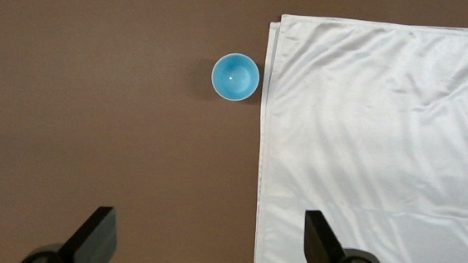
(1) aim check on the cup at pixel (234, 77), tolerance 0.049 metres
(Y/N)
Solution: N
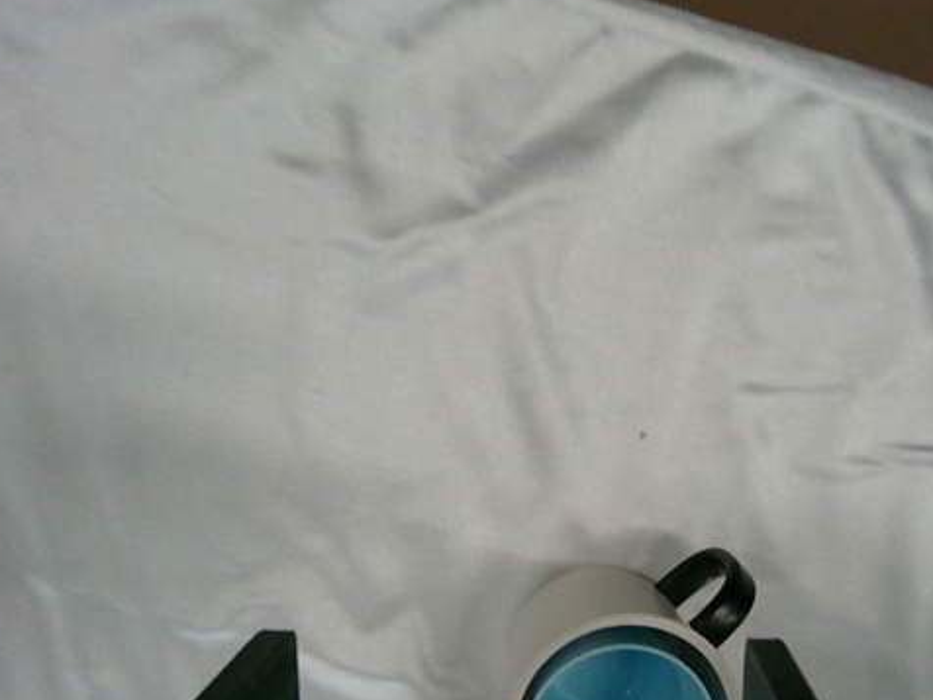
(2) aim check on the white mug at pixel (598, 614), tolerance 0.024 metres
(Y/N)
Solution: N
